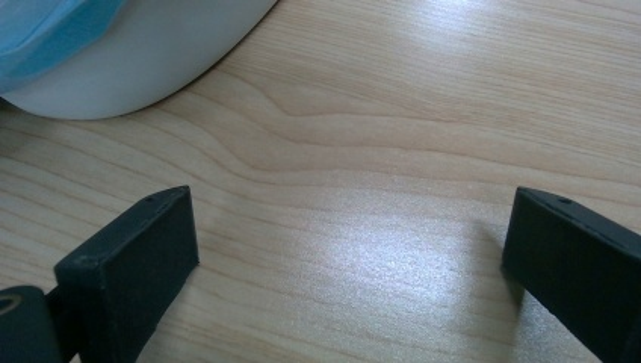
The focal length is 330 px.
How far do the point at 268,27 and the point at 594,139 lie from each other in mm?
134

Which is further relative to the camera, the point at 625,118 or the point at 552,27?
the point at 552,27

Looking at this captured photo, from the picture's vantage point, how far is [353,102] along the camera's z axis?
124 mm

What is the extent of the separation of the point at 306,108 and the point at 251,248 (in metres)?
0.055

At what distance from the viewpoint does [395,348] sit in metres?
0.087

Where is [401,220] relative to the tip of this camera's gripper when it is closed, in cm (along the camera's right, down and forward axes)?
(1.7, 0.6, -0.9)

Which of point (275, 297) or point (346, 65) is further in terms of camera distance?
point (346, 65)

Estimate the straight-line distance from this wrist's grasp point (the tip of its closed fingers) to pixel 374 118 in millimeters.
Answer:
33

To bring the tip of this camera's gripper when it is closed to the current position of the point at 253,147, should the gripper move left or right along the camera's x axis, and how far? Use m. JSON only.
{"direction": "left", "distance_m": 0.032}

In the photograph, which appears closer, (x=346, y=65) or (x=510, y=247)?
(x=510, y=247)

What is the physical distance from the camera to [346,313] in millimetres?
91

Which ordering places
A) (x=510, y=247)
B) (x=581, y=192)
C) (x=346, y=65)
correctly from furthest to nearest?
(x=346, y=65) > (x=581, y=192) > (x=510, y=247)

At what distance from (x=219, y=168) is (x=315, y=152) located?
1.30 inches

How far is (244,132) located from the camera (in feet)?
0.388

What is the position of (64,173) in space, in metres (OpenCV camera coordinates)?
(-0.087, -0.003, 0.111)

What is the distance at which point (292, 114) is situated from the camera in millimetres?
122

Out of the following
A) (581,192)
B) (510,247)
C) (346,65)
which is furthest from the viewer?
(346,65)

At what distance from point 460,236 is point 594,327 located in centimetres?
4.1

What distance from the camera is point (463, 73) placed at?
0.429 feet

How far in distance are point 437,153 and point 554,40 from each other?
0.266ft

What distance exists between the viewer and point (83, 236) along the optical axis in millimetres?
101

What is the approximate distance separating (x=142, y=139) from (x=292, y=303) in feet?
0.256

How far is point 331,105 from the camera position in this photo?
12.4 centimetres

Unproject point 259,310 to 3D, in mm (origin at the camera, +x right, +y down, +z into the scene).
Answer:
(-17, 36, 92)

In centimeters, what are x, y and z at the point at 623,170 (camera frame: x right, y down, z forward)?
(10.4, -0.4, 11.2)

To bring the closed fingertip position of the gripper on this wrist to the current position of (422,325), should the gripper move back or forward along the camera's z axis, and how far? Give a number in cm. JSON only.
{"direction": "back", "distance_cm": 2.2}

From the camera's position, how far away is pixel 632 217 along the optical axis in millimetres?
104
